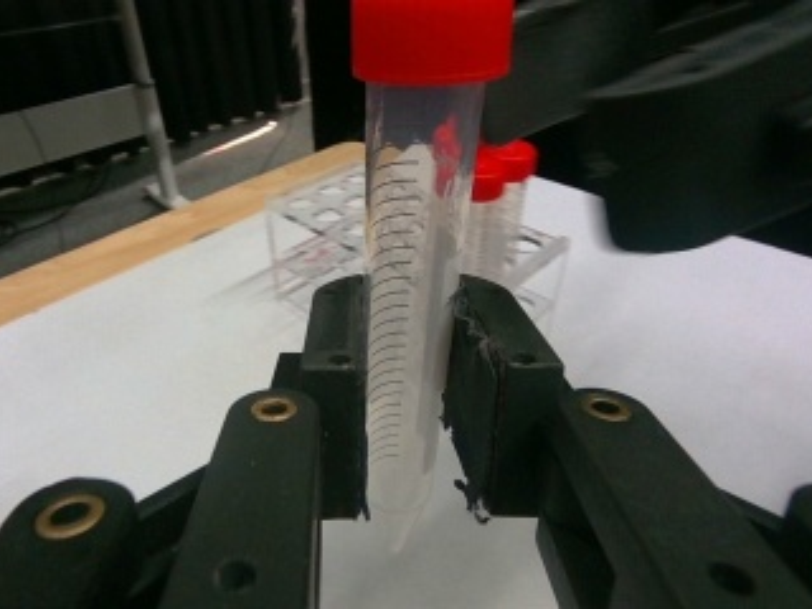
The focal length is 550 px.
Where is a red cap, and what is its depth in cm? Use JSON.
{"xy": [425, 41], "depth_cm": 6.5}
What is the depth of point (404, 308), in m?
0.08
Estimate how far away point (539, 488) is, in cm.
7.8
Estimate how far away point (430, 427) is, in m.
0.10
